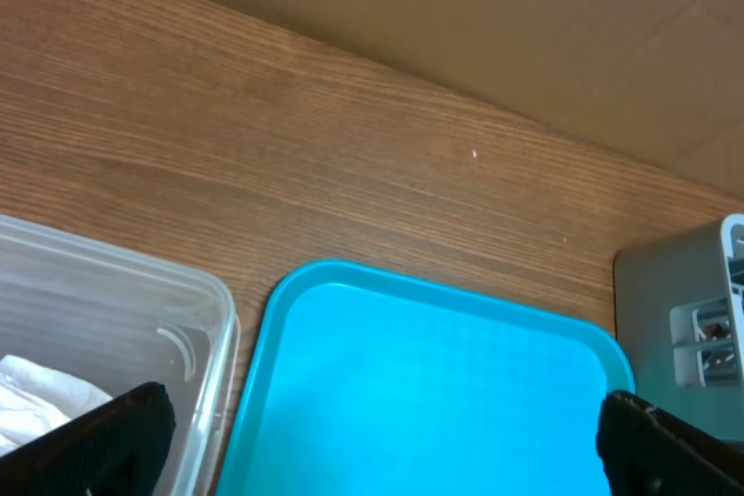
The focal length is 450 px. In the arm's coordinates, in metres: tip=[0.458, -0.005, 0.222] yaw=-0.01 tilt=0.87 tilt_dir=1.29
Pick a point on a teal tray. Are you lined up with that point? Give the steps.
Teal tray: at (427, 386)
Spot straight below the gripper: (279, 415)
Error right in the image ≈ 0.106 m
Error up in the image ≈ 0.022 m
Image right, in the arm's axes = (cos(yaw), sin(yaw)) = (cos(-0.01), sin(-0.01)) = (1.000, -0.010)
Image up, in the arm's axes = (-sin(yaw), cos(yaw)) = (0.010, 1.000)
Move = error right × image right + error up × image up = 0.106 × (1.000, -0.010) + 0.022 × (0.010, 1.000) = (0.106, 0.021) m
New position = tip + move = (0.458, -0.005) + (0.106, 0.021) = (0.564, 0.016) m
Distance to move = √(0.106² + 0.021²) = 0.108 m
Lined up (within 0.02 m)? 0.108 ≥ 0.02, so no
